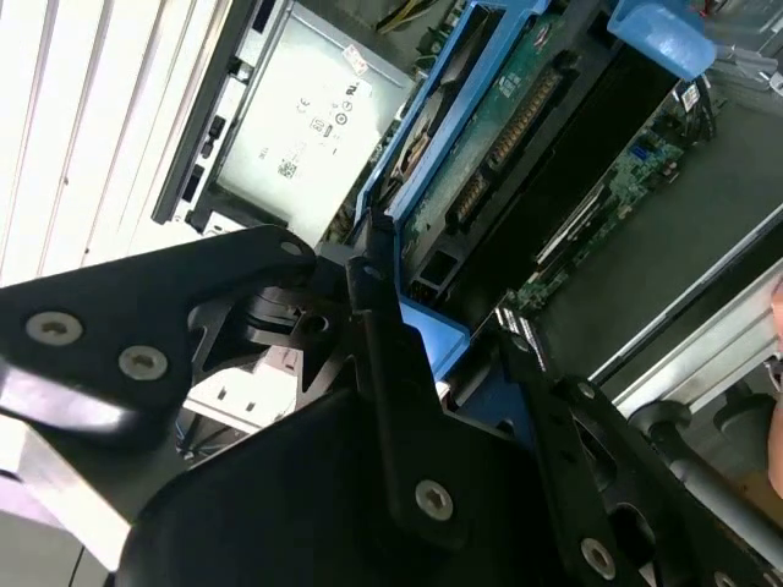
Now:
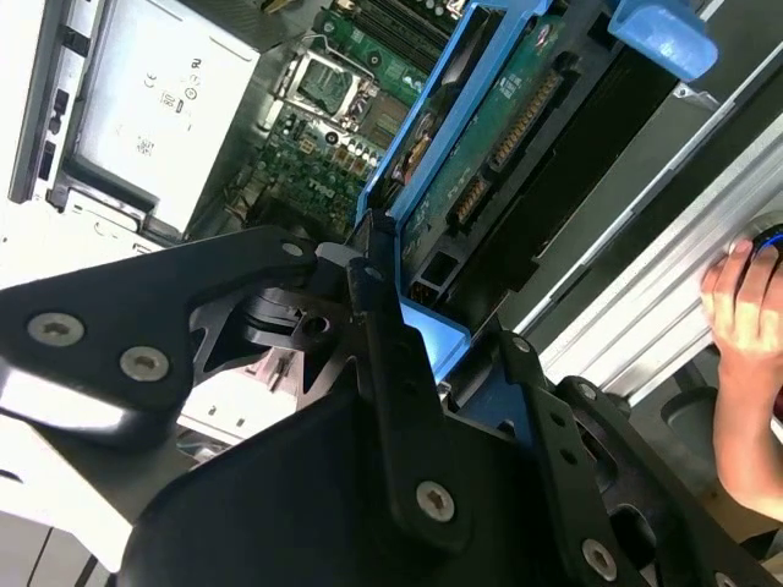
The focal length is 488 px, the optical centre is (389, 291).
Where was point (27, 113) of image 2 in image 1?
[184, 139]
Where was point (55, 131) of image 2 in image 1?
[206, 155]
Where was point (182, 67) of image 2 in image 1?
[336, 94]
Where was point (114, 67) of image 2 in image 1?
[270, 94]
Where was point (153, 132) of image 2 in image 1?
[298, 155]
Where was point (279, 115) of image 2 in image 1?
hidden
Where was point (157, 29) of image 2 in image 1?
[317, 58]
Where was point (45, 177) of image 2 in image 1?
[189, 199]
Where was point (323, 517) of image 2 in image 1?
on the gripper
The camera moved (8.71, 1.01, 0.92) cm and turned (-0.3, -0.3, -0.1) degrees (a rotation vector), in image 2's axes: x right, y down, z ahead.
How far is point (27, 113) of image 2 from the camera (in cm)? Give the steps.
In image 1: (184, 139)
Lens distortion: small
Without the rotation = (184, 139) rotated by (0.3, 0.3, 0.1) degrees = (187, 136)
Shift in x = 187 - 27 = 160 px
Pixels from centre = 187 - 389 = -202 px
Depth = (focal length × move right - pixels from centre × move ahead) / shift = (488 × 8.71 - (-202) × 0.92) / 160 = (4250.48 - (-185.84)) / 160 = 4436.32 / 160 = 27.7 cm
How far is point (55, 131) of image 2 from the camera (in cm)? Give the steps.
In image 1: (206, 155)
Lens distortion: small
Without the rotation = (206, 155) rotated by (0.3, 0.3, 0.1) degrees = (209, 152)
Shift in x = 209 - 55 = 154 px
Pixels from centre = 209 - 389 = -180 px
Depth = (focal length × move right - pixels from centre × move ahead) / shift = (488 × 8.71 - (-180) × 0.92) / 154 = (4250.48 - (-165.6)) / 154 = 4416.08 / 154 = 28.7 cm
